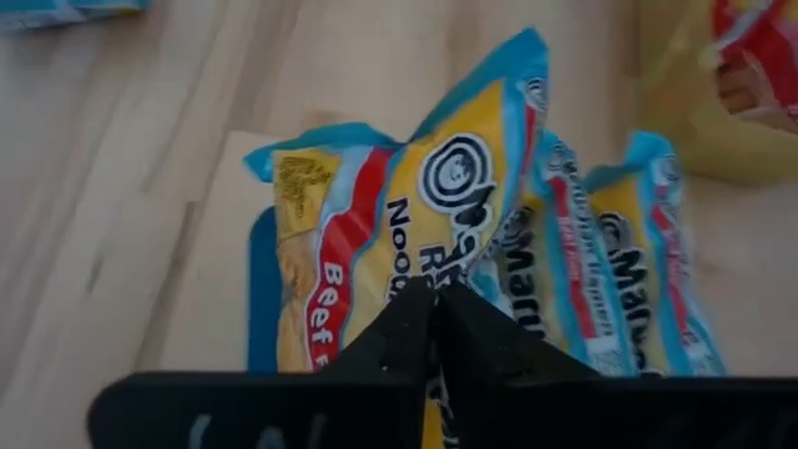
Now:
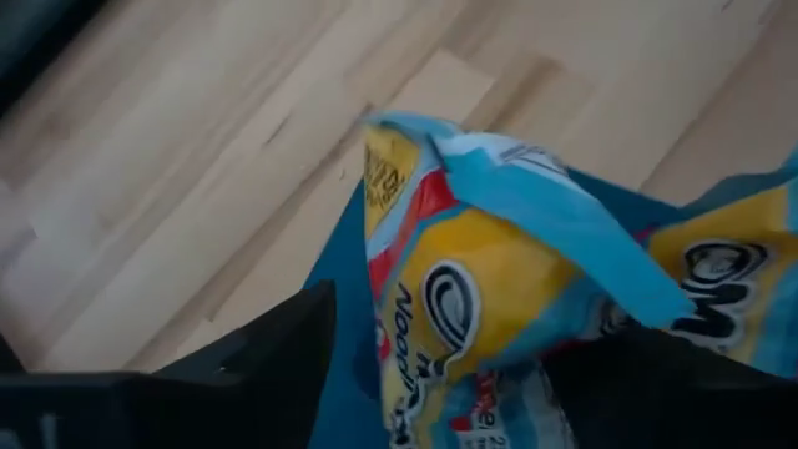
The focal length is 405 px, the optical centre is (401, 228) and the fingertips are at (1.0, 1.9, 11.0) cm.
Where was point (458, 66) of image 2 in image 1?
[256, 139]
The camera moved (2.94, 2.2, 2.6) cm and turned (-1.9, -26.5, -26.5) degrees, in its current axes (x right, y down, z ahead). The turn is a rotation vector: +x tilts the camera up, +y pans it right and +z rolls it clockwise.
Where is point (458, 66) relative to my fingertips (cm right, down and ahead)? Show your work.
Match in image 1: (256, 139)
Lens distortion: small
Corrected for the turn = (256, 139) rotated by (1.9, 26.5, 26.5) degrees = (499, 116)
Shift in y = 116 - 66 = 50 px
Pixels from centre = 116 - 228 = -112 px
Depth = (focal length * move down - pixels from centre * move ahead) / shift = (405 * 2.2 - (-112) * 2.6) / 50 = (891 - (-291.2)) / 50 = 1182.2 / 50 = 23.6 cm
Right of the camera = (x - centre x) * depth / focal length = (458 - 401) * 23.6 / 405 = 3.3 cm
Down from the camera = (y - centre y) * depth / focal length = (66 - 228) * 23.6 / 405 = -9.4 cm
From the fingertips = (right, down, depth) - fingertips = (3.3, -9.4, 23.6) - (1.0, 1.9, 11.0) = (2.3, -11.3, 12.6) cm
Would the fingertips close on that exact spot? no
